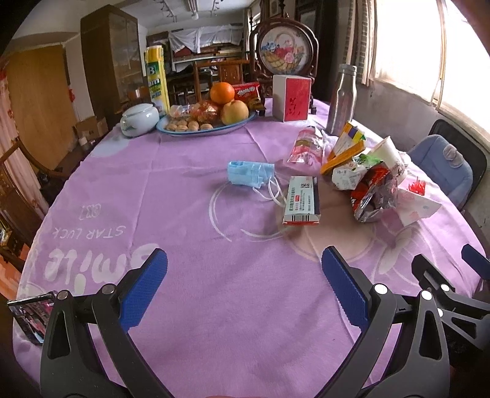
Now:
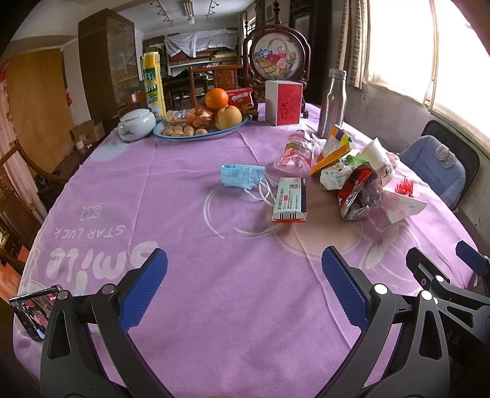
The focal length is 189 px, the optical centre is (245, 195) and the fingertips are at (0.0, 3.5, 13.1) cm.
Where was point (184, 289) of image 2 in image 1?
[185, 295]
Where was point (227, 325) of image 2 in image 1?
[234, 336]
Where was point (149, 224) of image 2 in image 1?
[151, 225]
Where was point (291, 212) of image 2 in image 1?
[304, 214]
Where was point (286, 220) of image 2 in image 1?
[299, 223]
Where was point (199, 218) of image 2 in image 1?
[204, 219]
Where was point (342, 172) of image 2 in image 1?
[356, 171]
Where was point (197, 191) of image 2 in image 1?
[202, 189]
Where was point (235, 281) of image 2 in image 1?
[242, 287]
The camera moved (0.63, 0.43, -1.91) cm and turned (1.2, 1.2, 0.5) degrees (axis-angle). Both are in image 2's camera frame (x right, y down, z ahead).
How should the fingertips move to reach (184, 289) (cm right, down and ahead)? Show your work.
Same point in image 1: (185, 295)
Lens distortion: too large to triangulate
Estimated depth ≈ 18.9 cm
Right of the camera ≈ -7.1 cm
Down from the camera ≈ 10.7 cm
From the fingertips = (right, down, depth) - fingertips = (-7.1, 10.7, 18.9) - (0.0, 3.5, 13.1) = (-7.1, 7.2, 5.8) cm
Is that point where the fingertips would close? no
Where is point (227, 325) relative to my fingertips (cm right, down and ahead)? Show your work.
Same point in image 1: (234, 336)
Lens distortion: too large to triangulate
Estimated depth ≈ 15.8 cm
Right of the camera ≈ -1.8 cm
Down from the camera ≈ 13.1 cm
From the fingertips = (right, down, depth) - fingertips = (-1.8, 13.1, 15.8) - (0.0, 3.5, 13.1) = (-1.8, 9.6, 2.7) cm
Is that point where the fingertips would close? no
